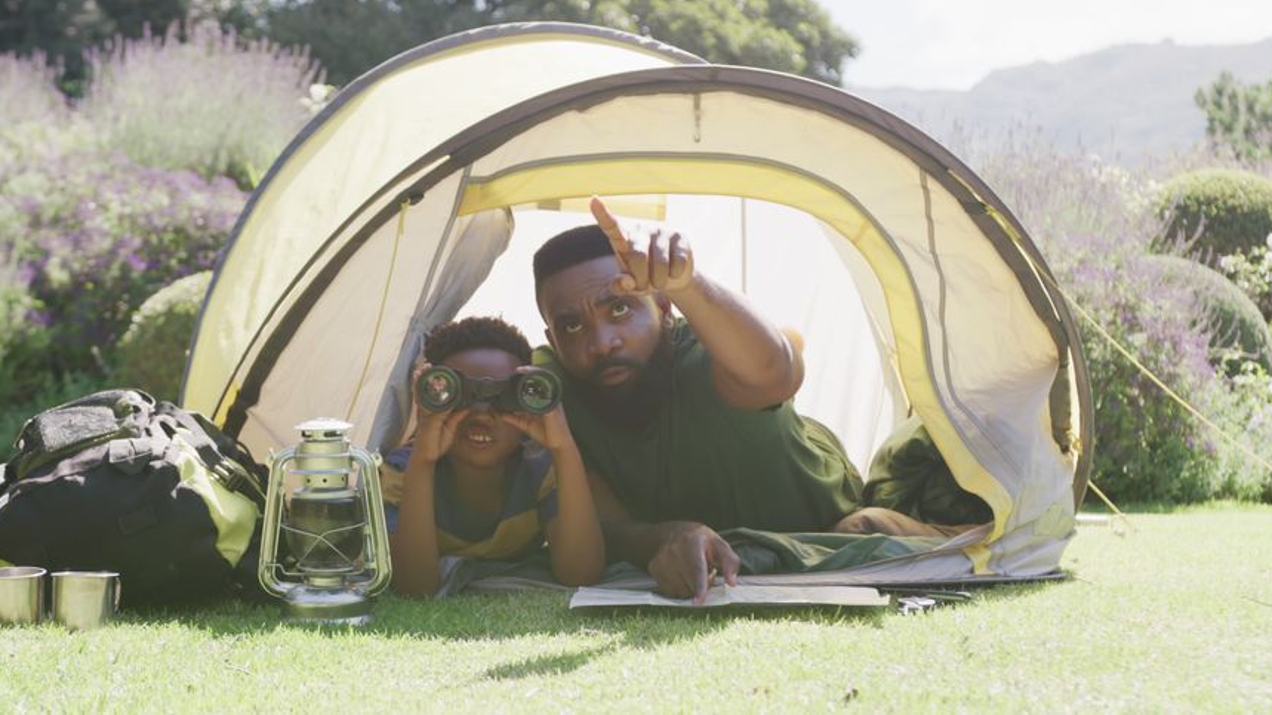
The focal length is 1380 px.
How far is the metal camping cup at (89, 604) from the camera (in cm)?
298.4
